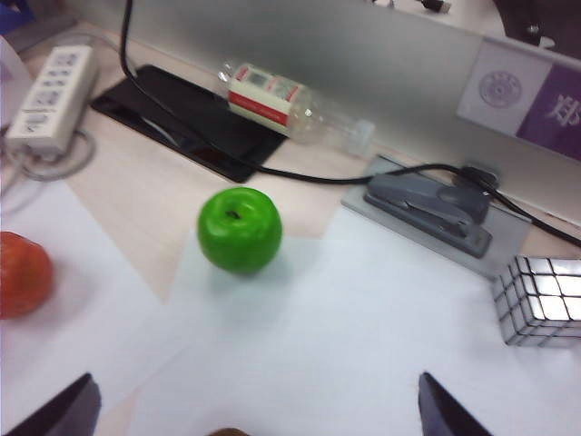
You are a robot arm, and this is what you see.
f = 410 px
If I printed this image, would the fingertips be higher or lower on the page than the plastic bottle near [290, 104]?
lower

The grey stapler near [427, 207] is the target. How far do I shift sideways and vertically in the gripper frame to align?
right by 13.6 centimetres / down by 13.1 centimetres

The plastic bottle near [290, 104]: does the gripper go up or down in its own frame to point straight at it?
down

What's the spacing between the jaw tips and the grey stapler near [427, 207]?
35.9 centimetres

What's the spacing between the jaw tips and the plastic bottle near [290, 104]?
42.0 centimetres

